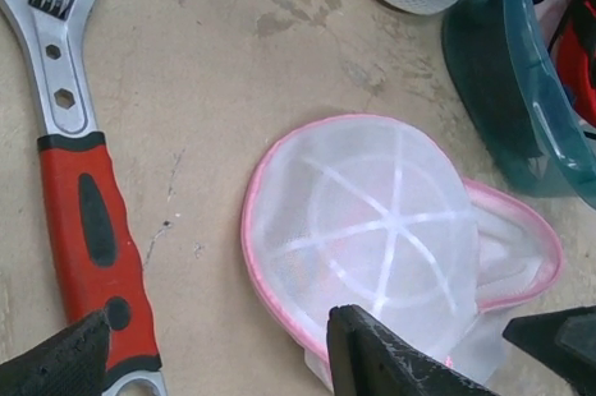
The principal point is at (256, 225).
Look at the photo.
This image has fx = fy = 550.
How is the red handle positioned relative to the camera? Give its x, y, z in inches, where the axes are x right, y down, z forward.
[-2.6, 0.4, 9.0]
